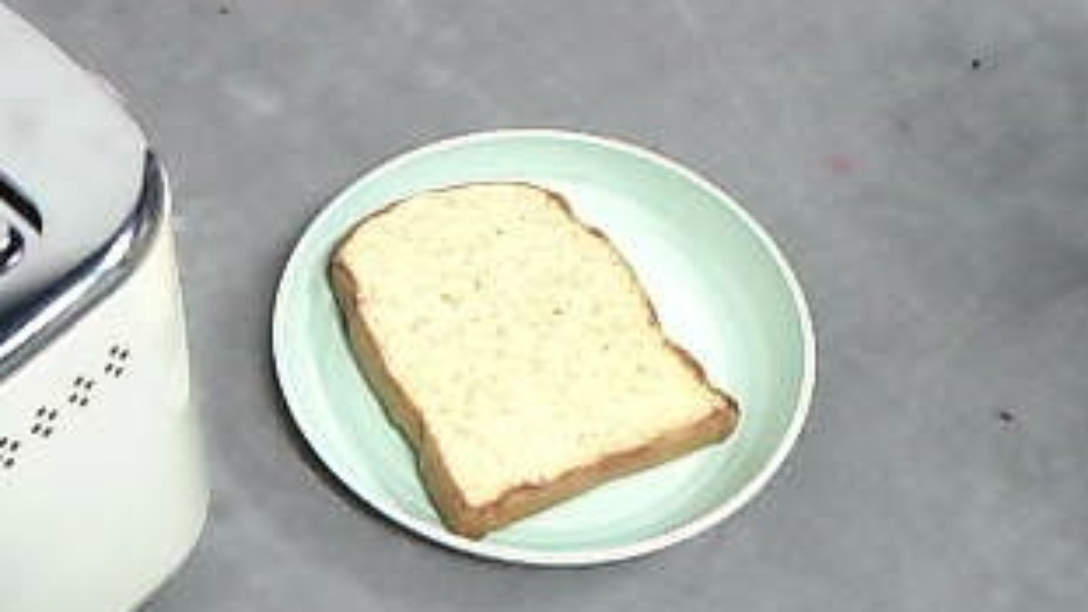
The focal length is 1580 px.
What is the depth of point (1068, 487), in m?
0.591
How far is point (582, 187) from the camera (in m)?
0.663
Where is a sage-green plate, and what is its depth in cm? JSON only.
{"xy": [722, 285], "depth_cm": 63.7}
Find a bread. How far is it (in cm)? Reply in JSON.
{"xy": [512, 344], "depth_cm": 59.6}
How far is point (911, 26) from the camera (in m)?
0.715
